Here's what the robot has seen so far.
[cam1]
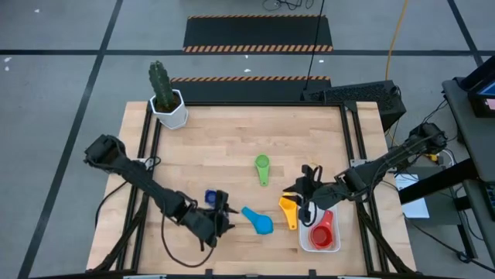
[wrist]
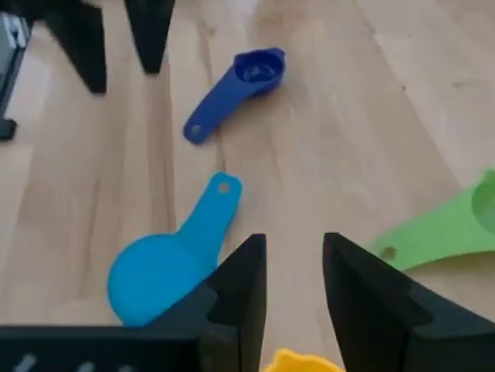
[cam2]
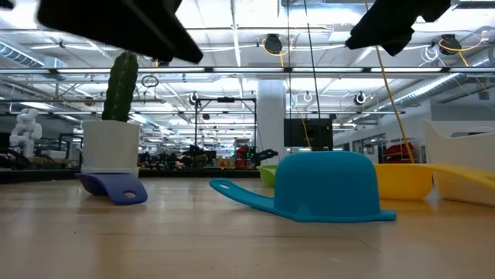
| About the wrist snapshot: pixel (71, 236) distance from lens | 12.2 inches |
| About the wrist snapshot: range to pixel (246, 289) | 2.8 inches |
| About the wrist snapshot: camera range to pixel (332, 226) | 11.4 inches |
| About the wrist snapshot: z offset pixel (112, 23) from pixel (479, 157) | 6.8 inches |
